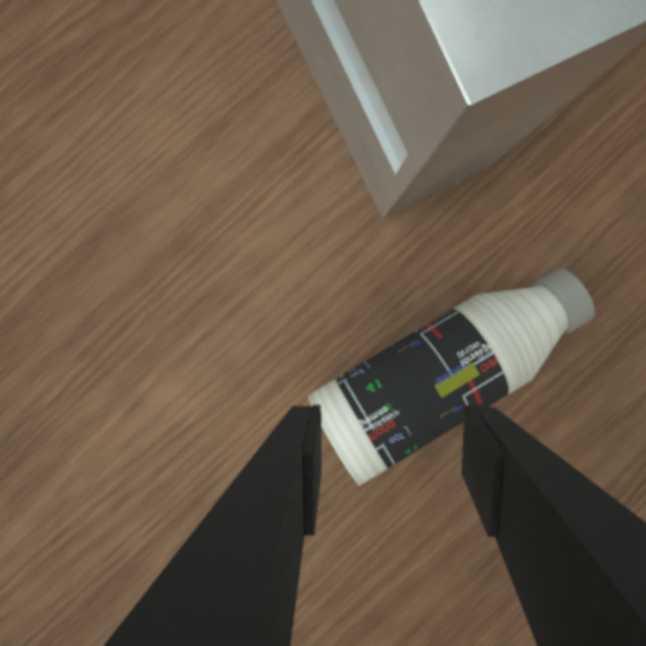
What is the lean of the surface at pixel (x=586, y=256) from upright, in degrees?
90

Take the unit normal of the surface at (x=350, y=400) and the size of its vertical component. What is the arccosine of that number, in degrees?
40

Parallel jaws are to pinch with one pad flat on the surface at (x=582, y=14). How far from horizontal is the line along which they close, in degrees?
90

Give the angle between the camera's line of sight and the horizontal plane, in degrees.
88

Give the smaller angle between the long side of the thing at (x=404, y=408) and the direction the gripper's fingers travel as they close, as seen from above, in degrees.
31

